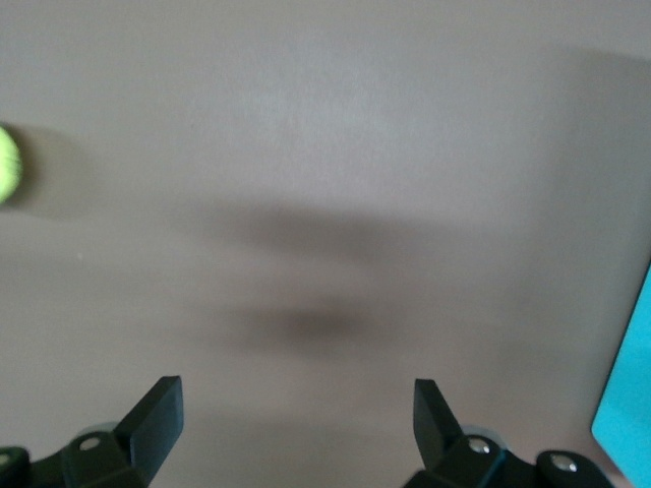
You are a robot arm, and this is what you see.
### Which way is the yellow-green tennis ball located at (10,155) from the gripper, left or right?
Left, judging by the image.

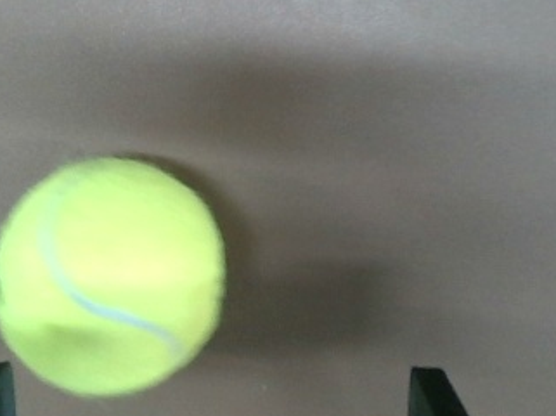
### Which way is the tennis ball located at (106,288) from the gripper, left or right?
Left, judging by the image.

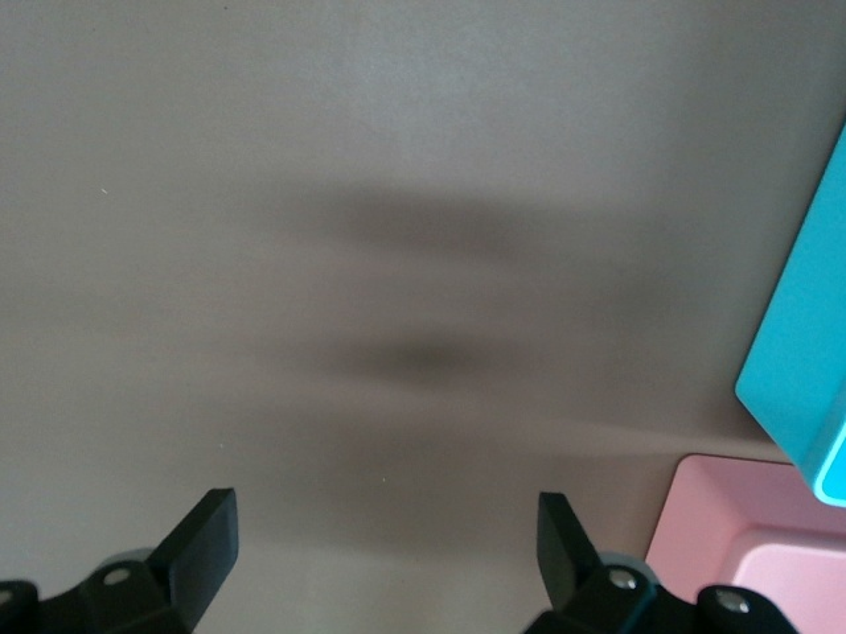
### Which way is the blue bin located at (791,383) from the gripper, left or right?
Right, judging by the image.

